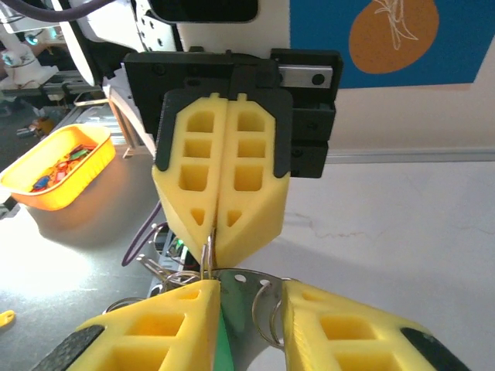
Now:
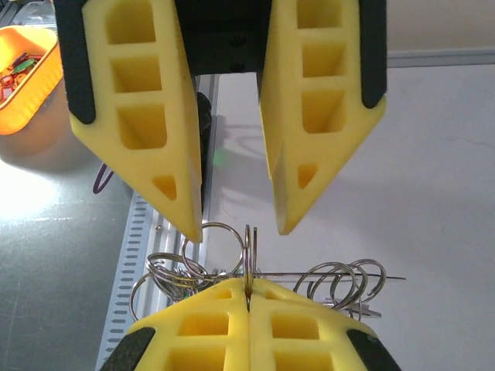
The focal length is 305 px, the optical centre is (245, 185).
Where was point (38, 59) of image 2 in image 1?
[91, 150]
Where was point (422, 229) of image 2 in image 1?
[443, 318]
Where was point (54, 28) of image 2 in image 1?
[110, 126]
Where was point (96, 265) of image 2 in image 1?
hidden
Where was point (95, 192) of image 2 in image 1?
[123, 264]
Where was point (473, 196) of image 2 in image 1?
out of view
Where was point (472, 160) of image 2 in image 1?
[486, 249]
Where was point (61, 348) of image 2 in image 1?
out of view
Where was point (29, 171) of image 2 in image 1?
[66, 243]
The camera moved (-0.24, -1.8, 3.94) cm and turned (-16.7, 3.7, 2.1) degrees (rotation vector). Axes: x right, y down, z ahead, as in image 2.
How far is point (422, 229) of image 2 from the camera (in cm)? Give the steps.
Match in image 1: (443, 318)
Lens distortion: small
Corrected for the turn = (443, 318) rotated by (16.7, -3.7, -2.1) degrees = (406, 213)
Disparity in x = 406 - 422 = -16 px
Pixels from centre = 406 - 245 = 161 px
Depth = (focal length * move right - pixels from centre * move ahead) / disparity = (305 * (-0.24) - 161 * 3.94) / (-16) = (-73.2 - 634.34) / (-16) = -707.54 / (-16) = 44.2 cm
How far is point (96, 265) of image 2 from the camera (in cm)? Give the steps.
Match in image 1: hidden, so can't triangulate
Estimated depth ~ 43.5 cm
